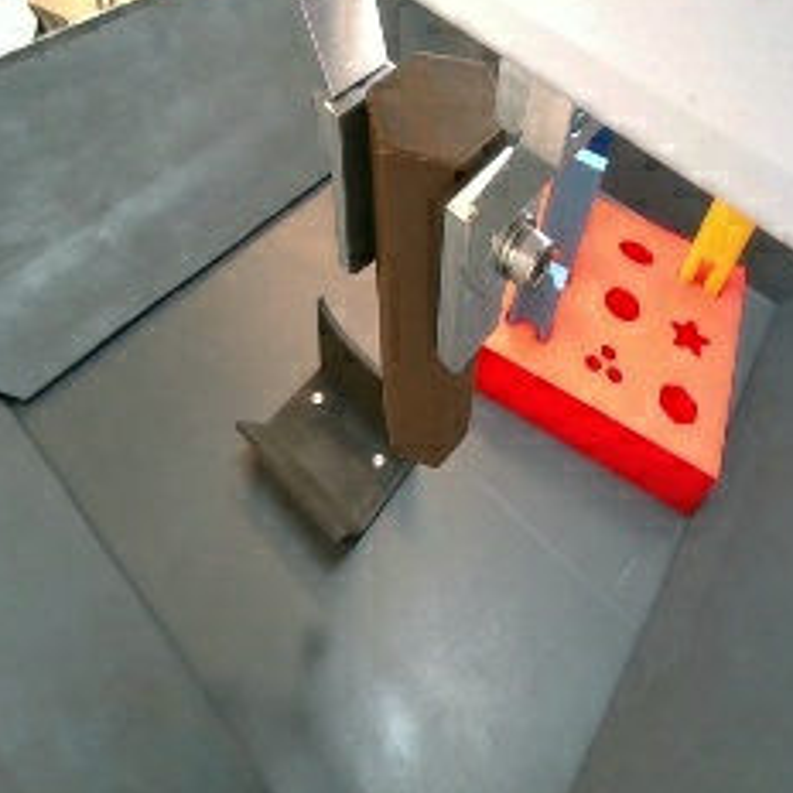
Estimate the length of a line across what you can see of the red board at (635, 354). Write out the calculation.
Actual size ≈ 18.4 cm
Edges: (578, 450), (680, 280)
Size in the image = sqrt((680 - 578)^2 + (450 - 280)^2) = 198 px
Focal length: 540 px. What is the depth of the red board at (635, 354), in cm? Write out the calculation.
Depth = focal length * actual size / size in the image = 540 * 18.4 / 198 = 50.2 cm
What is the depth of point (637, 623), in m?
0.42
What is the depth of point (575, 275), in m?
0.54
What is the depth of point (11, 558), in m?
0.36
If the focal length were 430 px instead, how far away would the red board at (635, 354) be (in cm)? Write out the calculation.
Depth = focal length * actual size / size in the image = 430 * 18.4 / 198 = 40.0 cm
